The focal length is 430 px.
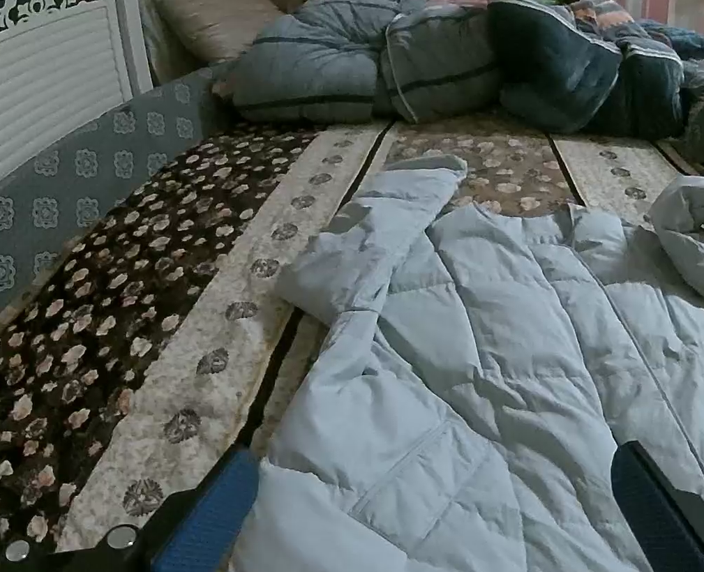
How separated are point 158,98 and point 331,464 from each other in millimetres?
1250

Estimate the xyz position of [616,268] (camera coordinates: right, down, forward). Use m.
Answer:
(0.320, -0.028, 0.459)

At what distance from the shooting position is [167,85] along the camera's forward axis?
1.188 meters

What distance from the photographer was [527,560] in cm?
21.0

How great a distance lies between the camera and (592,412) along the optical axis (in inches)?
12.20

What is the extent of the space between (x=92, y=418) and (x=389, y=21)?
130.9 cm

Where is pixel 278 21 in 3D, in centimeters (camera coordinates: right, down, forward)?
(-27.8, -87.3, 122.7)

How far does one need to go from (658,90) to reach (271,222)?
3.275 ft

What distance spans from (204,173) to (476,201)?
696 millimetres

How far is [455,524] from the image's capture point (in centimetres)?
23.9

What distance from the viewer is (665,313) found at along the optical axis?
385mm

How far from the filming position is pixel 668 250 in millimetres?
438

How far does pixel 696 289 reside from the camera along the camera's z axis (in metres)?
0.405

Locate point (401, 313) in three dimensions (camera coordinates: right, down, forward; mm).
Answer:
(52, 29, 457)

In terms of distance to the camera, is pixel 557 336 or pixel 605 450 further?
pixel 557 336

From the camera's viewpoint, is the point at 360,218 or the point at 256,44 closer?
the point at 360,218

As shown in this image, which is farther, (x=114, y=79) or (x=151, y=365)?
(x=114, y=79)

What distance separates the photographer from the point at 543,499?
0.256 metres

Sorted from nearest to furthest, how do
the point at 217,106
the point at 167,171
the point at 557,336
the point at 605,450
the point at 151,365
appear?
the point at 605,450 < the point at 557,336 < the point at 151,365 < the point at 167,171 < the point at 217,106

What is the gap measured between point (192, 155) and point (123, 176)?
22.5 centimetres

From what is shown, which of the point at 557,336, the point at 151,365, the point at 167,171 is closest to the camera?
the point at 557,336

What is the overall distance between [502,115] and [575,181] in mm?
454

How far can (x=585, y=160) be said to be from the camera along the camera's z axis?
2.741 feet
